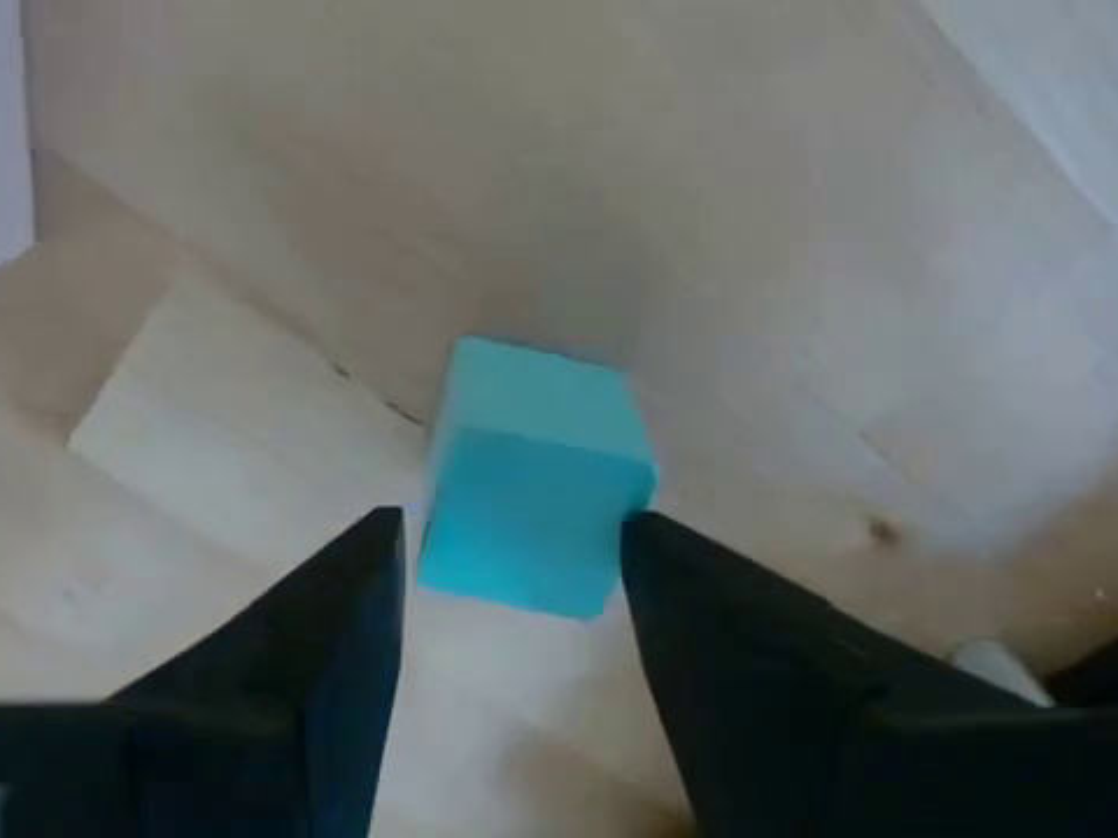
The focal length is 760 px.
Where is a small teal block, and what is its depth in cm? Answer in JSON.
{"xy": [529, 478], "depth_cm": 10.3}
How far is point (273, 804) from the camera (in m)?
0.054
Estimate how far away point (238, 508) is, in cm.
15.0
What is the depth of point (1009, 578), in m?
0.148
